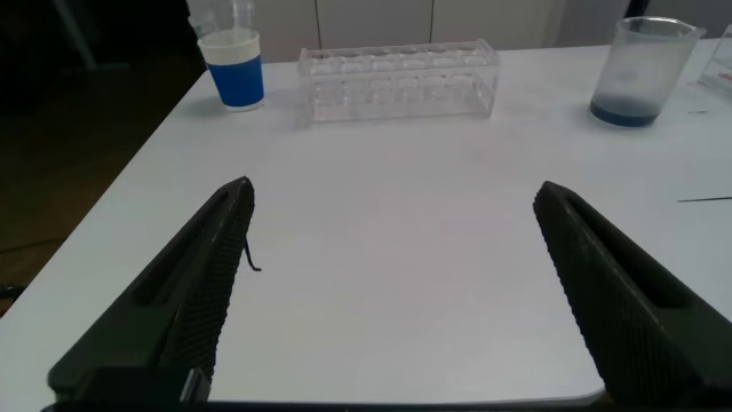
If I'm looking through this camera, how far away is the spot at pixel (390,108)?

Depth: 0.472 metres.

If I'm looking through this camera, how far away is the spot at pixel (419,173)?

Depth: 0.384 metres.

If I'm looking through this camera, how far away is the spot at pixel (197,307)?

Depth: 0.077 metres.

